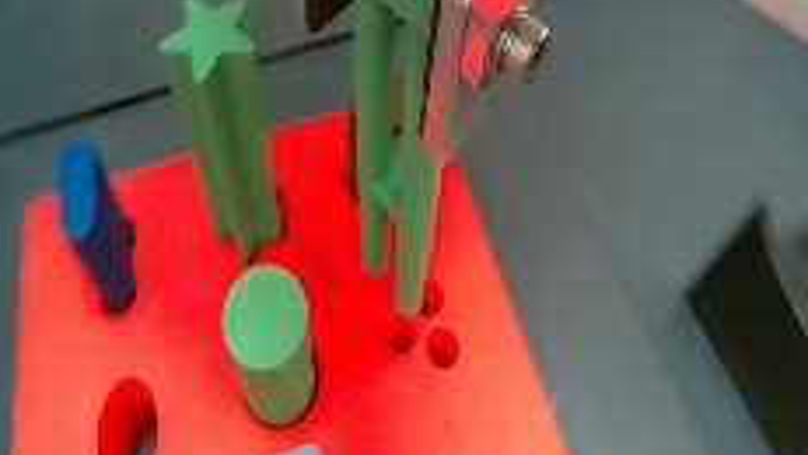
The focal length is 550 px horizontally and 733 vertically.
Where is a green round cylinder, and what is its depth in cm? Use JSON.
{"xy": [267, 348], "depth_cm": 20.4}
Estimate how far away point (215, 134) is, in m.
0.214
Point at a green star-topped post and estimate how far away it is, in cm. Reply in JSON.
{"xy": [222, 124], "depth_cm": 21.5}
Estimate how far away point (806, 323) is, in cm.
25.3
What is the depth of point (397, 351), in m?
0.278
